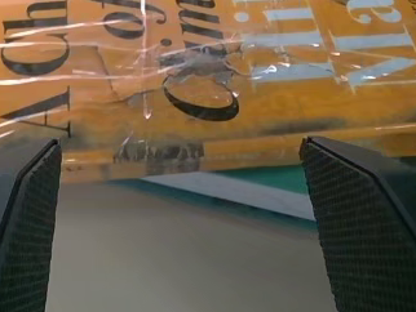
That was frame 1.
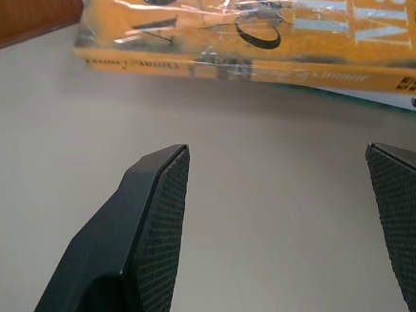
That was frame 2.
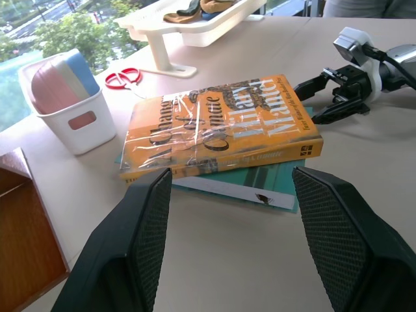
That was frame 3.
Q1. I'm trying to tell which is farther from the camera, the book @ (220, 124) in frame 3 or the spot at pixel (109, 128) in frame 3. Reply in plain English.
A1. Measured from the camera, the farther of the book @ (220, 124) in frame 3 and the spot at pixel (109, 128) in frame 3 is the spot at pixel (109, 128) in frame 3.

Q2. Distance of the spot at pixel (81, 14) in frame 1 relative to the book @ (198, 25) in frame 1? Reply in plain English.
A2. The vector from the book @ (198, 25) in frame 1 to the spot at pixel (81, 14) in frame 1 has a length of 5.8 cm.

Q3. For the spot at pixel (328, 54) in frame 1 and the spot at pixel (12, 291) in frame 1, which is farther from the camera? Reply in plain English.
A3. Ranking the spot at pixel (328, 54) in frame 1 and the spot at pixel (12, 291) in frame 1 by depth, the farther comes out as the spot at pixel (328, 54) in frame 1.

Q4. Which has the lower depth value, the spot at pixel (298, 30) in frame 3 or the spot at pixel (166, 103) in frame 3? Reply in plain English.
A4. Comparing the spot at pixel (298, 30) in frame 3 and the spot at pixel (166, 103) in frame 3, the smaller distance from the camera belongs to the spot at pixel (166, 103) in frame 3.

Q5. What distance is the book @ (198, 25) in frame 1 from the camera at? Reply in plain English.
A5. Relative to the camera, the book @ (198, 25) in frame 1 sits at a depth of 24.4 cm.

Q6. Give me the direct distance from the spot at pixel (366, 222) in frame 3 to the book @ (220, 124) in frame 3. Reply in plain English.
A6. The distance from the spot at pixel (366, 222) in frame 3 to the book @ (220, 124) in frame 3 is 25.9 cm.

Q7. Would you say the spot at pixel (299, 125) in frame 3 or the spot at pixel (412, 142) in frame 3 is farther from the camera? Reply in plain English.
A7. Looking at the spot at pixel (299, 125) in frame 3 and the spot at pixel (412, 142) in frame 3, the one further back is the spot at pixel (412, 142) in frame 3.

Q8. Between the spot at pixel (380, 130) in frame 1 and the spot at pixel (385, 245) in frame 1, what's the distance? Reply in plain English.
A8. The spot at pixel (385, 245) in frame 1 lies at a distance from the spot at pixel (380, 130) in frame 1 of about 15.2 cm.

